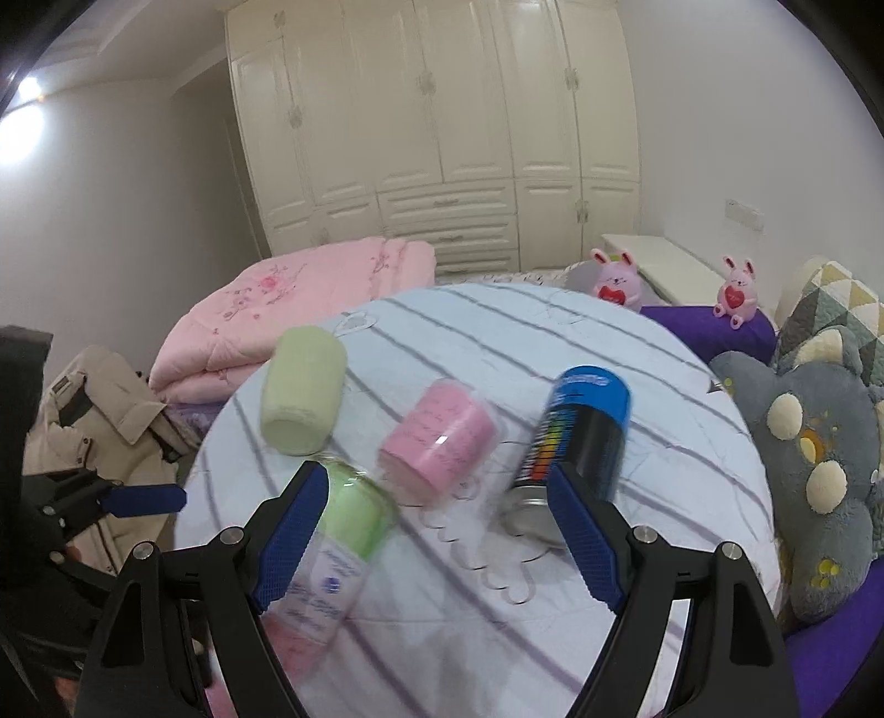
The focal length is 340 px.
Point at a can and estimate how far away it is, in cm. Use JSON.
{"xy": [584, 422], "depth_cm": 18.6}
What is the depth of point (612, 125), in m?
1.343
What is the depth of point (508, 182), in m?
1.672
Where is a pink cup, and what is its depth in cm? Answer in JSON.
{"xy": [449, 432], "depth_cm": 21.1}
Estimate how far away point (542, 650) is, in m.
0.134
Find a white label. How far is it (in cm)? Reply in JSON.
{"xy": [320, 594], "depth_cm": 13.7}
